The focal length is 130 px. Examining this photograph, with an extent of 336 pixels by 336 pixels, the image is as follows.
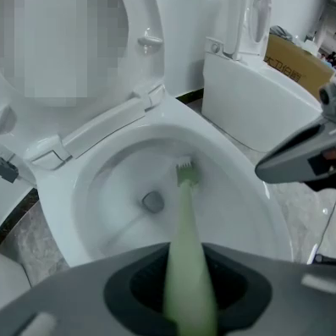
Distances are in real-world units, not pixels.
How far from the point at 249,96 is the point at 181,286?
75.4 centimetres

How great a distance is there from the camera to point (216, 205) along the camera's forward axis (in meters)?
0.28

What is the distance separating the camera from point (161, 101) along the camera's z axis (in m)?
0.30

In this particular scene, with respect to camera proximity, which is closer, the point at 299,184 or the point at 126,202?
the point at 126,202

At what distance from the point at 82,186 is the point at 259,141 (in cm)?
84.3

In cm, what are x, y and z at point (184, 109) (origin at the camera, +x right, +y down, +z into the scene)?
(3.6, -14.0, 29.3)

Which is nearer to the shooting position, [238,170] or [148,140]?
[238,170]

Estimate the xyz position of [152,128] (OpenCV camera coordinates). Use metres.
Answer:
(-0.034, -0.087, 0.276)

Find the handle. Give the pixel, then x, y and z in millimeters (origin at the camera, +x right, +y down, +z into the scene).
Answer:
(187,260), at (11, 59, 68)

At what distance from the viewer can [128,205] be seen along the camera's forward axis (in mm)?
366

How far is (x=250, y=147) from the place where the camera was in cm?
72.1

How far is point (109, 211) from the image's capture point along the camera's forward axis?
310 mm

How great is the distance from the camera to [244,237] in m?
0.20

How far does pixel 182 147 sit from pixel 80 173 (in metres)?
0.23

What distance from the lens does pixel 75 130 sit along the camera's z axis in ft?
0.70

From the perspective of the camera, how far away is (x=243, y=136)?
0.71 metres

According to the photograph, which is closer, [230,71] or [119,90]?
[119,90]

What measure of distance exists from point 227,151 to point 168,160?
0.19 metres
